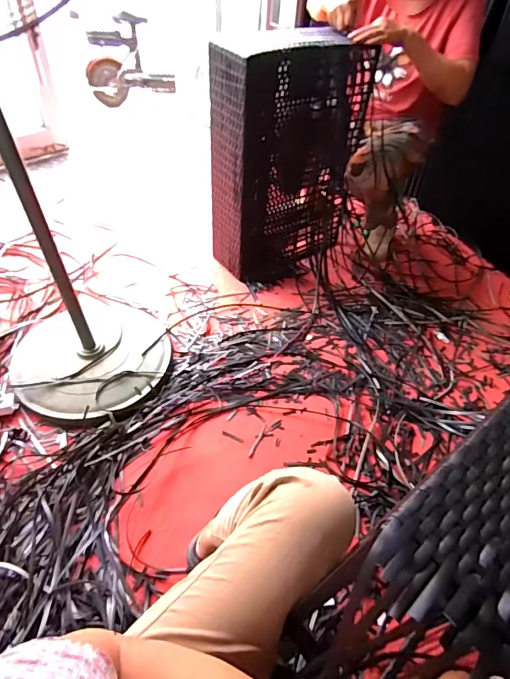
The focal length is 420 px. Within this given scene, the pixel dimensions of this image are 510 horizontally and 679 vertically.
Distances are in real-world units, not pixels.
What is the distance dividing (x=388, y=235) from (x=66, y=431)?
1.40 m

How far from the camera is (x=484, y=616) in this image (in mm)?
272

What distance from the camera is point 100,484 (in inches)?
39.14

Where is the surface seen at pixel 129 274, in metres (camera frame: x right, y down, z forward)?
(-0.467, -0.241, 1.603)

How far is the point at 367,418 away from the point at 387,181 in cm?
78.7

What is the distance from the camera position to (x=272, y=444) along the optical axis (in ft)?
3.64

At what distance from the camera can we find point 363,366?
131.0 centimetres

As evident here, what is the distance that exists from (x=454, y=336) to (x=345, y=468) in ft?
2.25

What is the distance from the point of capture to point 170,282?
5.162ft

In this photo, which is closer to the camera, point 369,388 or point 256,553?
point 256,553

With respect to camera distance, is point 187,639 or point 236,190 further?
point 236,190

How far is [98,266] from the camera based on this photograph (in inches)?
63.46

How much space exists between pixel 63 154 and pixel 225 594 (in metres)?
2.38

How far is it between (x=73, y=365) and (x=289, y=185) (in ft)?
3.08

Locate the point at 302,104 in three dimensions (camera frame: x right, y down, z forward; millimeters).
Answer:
(152, -734, 1364)

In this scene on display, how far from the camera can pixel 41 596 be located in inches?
31.97

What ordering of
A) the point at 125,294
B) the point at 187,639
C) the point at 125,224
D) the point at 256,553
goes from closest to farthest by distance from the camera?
the point at 187,639
the point at 256,553
the point at 125,294
the point at 125,224

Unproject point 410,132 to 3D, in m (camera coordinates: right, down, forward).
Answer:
(0.546, -0.722, 1.506)

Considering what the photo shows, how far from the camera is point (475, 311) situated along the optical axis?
152.1 centimetres

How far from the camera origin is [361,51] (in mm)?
1252

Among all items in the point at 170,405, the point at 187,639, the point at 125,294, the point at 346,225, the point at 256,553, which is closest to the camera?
the point at 187,639

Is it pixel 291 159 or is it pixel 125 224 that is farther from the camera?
pixel 125 224

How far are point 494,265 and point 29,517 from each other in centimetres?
186.4
